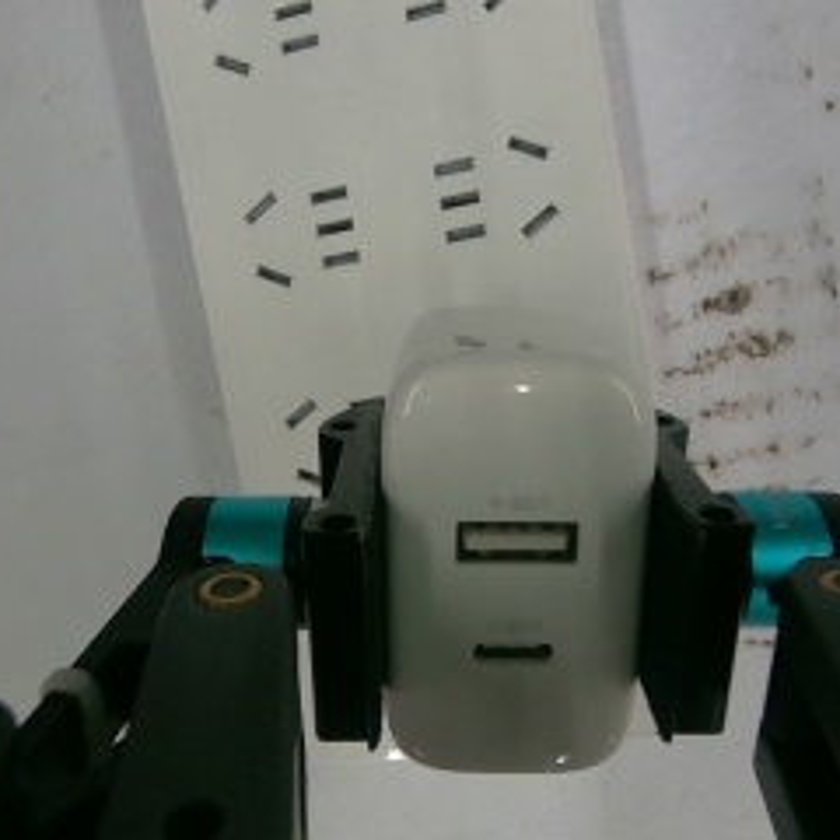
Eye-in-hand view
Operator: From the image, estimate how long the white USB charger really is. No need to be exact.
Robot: 52 millimetres
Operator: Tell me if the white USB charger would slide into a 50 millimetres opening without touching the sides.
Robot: yes
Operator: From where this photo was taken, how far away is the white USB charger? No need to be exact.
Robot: 88 millimetres
